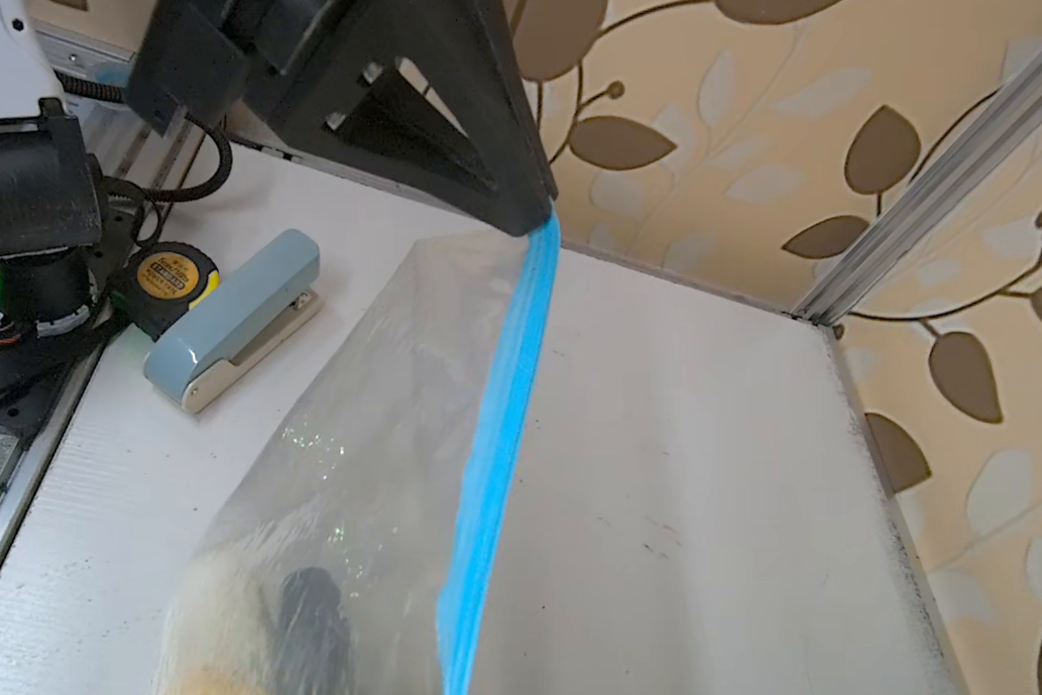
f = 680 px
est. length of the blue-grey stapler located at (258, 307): 0.15 m
